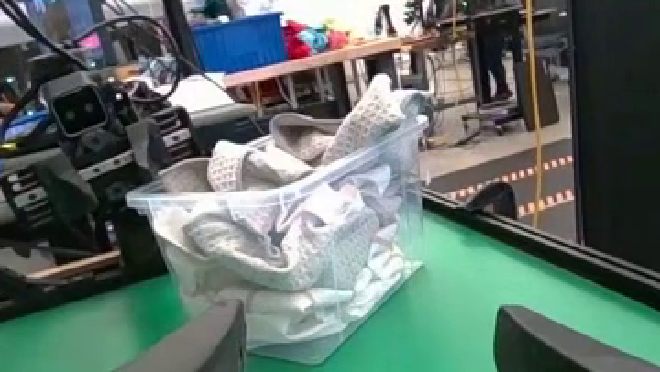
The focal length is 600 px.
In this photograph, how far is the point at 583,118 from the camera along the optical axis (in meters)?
2.005

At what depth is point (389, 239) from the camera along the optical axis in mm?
556

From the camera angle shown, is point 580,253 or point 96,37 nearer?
point 580,253

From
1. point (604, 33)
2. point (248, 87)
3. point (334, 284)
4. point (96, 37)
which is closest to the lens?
point (334, 284)

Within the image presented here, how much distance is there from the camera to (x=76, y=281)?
750mm

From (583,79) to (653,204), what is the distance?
468 millimetres

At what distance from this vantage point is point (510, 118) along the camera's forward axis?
531.9 centimetres

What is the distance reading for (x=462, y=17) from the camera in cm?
521.4

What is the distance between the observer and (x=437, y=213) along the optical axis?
2.563 feet

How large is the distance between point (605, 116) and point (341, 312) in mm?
1757

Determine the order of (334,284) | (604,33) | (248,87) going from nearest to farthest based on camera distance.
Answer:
(334,284) → (604,33) → (248,87)

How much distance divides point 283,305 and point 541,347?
387 millimetres

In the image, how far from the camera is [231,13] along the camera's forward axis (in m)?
3.166

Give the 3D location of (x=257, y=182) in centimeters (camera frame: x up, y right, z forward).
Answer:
(0.2, -6.0, 49.6)

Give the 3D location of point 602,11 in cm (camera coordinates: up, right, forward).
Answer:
(54.2, 85.2, 190.8)

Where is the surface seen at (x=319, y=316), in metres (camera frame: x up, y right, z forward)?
(-0.105, -0.008, 0.472)

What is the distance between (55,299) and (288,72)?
2.299 m

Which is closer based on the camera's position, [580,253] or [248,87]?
[580,253]

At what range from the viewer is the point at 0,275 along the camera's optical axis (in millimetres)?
716

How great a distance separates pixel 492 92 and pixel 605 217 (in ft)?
11.879

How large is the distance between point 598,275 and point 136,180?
0.440m

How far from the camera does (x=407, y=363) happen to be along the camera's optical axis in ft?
1.490
